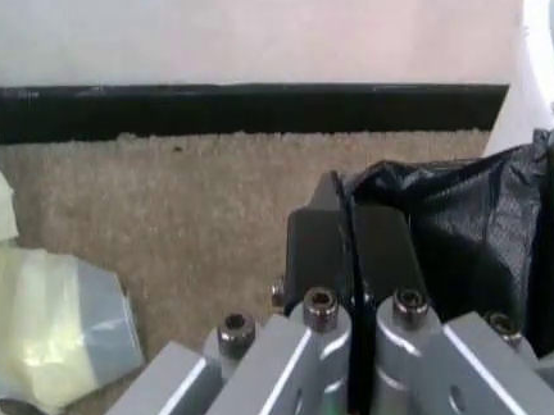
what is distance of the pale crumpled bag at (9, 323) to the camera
11.8in.

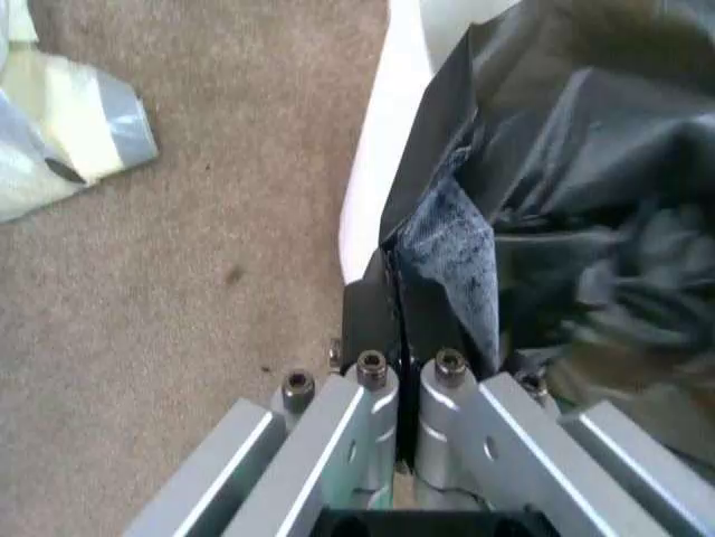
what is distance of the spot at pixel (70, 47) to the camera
15.5in.

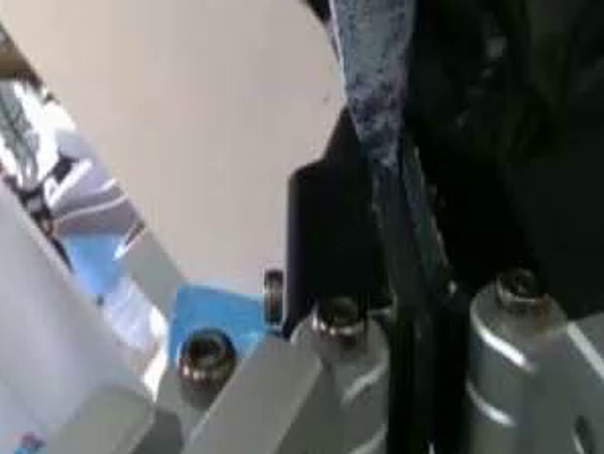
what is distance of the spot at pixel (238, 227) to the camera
23.4in.

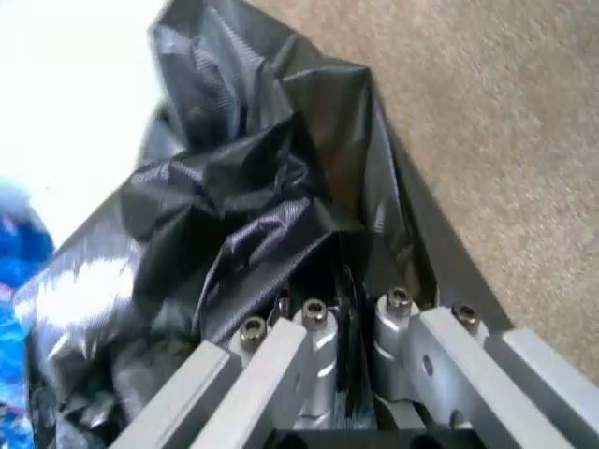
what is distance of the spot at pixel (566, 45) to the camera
11.8in.

